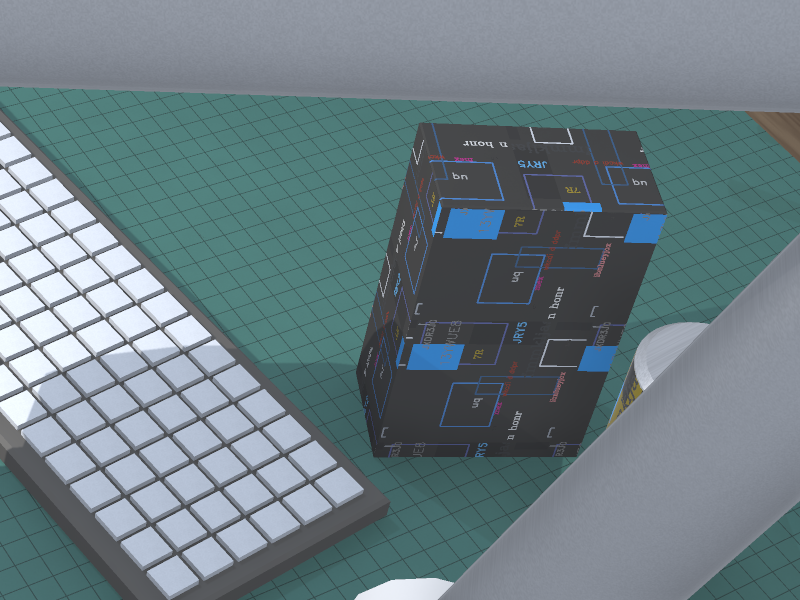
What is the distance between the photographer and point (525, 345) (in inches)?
37.11

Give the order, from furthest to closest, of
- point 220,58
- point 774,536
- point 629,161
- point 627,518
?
1. point 774,536
2. point 629,161
3. point 627,518
4. point 220,58

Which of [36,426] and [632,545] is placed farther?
[36,426]

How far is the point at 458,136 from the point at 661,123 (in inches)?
13.16

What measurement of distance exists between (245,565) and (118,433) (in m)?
0.09

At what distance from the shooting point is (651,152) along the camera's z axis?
1.19 metres

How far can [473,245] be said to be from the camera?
0.89 metres

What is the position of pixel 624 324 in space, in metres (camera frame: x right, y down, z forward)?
(0.102, 0.011, 0.944)

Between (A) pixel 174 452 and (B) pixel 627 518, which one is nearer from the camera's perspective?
(B) pixel 627 518

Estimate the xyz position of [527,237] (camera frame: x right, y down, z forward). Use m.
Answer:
(0.055, -0.027, 0.893)

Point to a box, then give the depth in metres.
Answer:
[505,289], 0.914 metres

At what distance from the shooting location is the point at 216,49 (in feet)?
1.76

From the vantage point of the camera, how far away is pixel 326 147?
1140mm

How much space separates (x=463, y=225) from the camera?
0.88 m

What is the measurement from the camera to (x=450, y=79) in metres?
0.53

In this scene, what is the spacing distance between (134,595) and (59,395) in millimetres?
114

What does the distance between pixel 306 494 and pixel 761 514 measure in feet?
1.18

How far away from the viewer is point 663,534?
617mm
